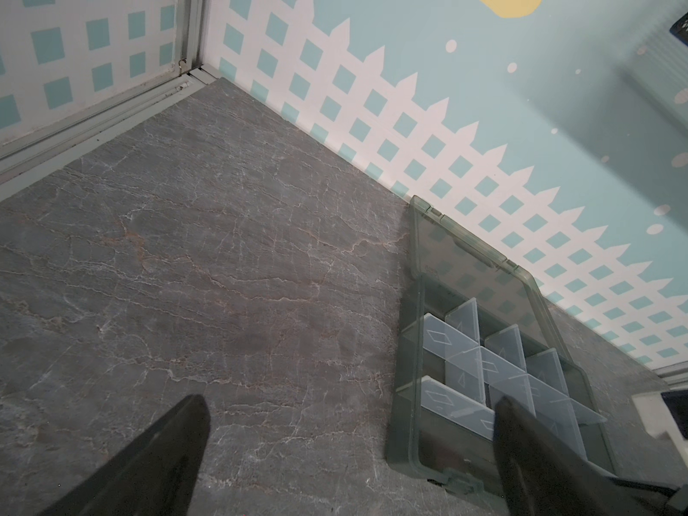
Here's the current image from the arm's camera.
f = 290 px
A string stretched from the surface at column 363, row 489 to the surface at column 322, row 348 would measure eleven centimetres.
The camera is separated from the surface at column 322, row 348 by thirty centimetres.
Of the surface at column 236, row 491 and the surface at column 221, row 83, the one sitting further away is the surface at column 221, row 83.
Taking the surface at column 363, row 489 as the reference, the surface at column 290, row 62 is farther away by twenty-one centimetres.
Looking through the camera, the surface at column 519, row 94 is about forty-one centimetres away.
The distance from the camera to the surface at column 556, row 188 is forty-nine centimetres.
